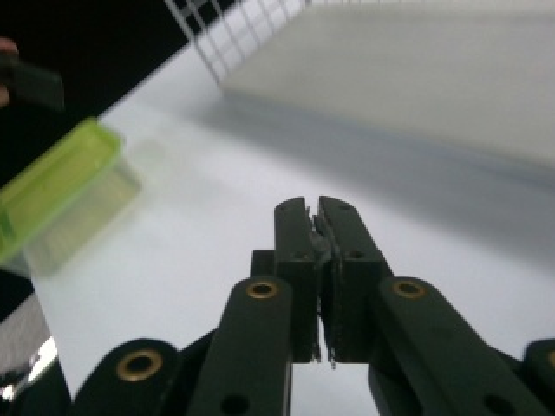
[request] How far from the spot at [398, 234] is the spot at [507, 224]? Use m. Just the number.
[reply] 0.055
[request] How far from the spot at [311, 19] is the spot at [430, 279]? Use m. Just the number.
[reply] 0.327
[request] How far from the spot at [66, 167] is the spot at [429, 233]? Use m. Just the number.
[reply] 0.337
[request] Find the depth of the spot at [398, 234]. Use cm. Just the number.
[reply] 21.5
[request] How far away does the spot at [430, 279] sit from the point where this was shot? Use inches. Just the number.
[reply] 7.5
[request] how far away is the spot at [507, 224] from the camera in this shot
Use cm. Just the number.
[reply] 19.2
